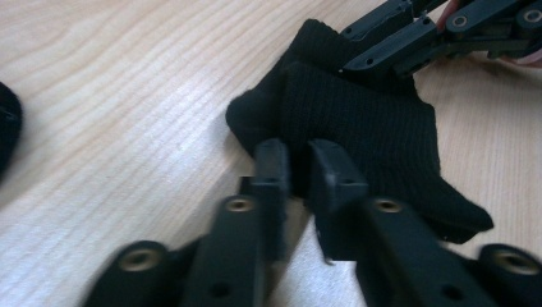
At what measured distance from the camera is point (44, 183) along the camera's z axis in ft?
0.298

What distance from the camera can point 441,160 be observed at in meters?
0.142

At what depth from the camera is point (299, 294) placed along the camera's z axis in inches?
3.63

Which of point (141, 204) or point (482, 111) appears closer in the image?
point (141, 204)

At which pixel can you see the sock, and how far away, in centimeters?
(357, 120), 10.0 centimeters

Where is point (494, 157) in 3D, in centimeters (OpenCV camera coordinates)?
(12.4, 0.3, 15.2)

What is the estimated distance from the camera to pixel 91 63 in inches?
4.66

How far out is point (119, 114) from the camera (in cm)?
11.0

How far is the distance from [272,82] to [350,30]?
0.046 m

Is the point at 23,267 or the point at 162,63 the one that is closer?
the point at 23,267

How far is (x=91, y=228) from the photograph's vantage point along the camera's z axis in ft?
0.288

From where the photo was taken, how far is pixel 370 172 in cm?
9.3

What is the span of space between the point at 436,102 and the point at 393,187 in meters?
0.105

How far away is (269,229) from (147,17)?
0.424ft

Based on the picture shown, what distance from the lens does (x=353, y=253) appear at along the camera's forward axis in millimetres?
72

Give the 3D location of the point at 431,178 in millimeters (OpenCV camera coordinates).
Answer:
(54, 8, 91)

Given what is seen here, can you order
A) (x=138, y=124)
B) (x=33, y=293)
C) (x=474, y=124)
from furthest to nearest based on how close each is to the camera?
1. (x=474, y=124)
2. (x=138, y=124)
3. (x=33, y=293)

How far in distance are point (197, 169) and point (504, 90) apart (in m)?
0.214
